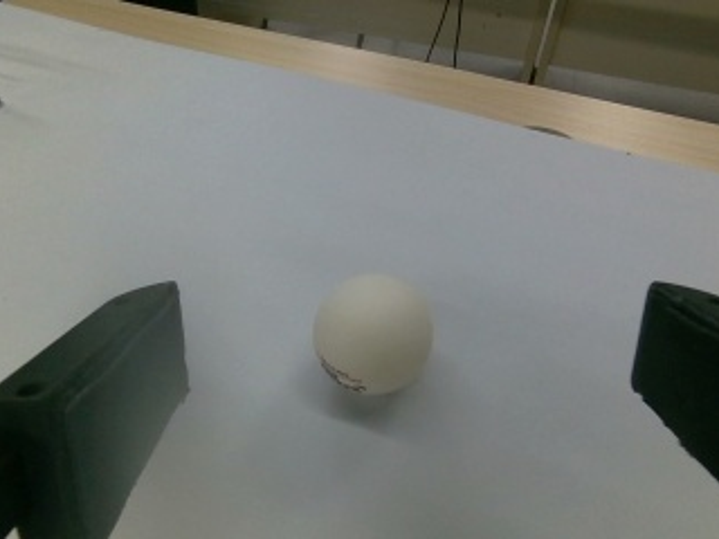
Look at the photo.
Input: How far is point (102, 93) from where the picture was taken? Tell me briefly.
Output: The depth of point (102, 93) is 32.0 cm.
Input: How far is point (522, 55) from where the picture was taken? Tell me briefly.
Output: The depth of point (522, 55) is 134.3 cm.
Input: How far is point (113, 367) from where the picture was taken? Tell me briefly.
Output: The depth of point (113, 367) is 6.5 cm.
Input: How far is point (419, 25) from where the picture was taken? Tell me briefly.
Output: The depth of point (419, 25) is 140.2 cm.
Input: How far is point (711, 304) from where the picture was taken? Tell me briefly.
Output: The depth of point (711, 304) is 8.0 cm.
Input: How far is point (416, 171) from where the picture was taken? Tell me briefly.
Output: The depth of point (416, 171) is 26.6 cm.
